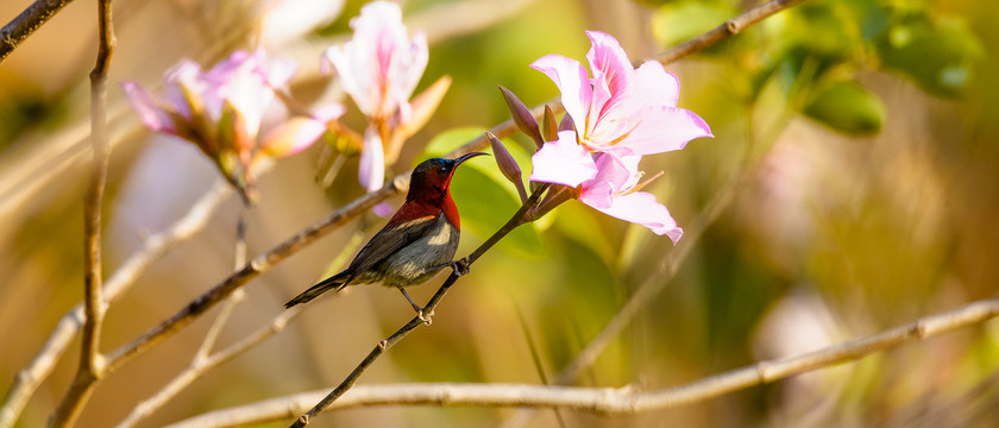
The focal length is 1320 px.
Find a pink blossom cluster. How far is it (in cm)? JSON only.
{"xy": [613, 131], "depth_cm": 54.1}
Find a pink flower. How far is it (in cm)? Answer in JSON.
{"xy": [226, 113], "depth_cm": 70.9}
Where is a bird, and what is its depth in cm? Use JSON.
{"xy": [408, 238], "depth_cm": 57.8}
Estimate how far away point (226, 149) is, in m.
0.716
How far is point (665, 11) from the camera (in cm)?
88.6
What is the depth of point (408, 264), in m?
0.573
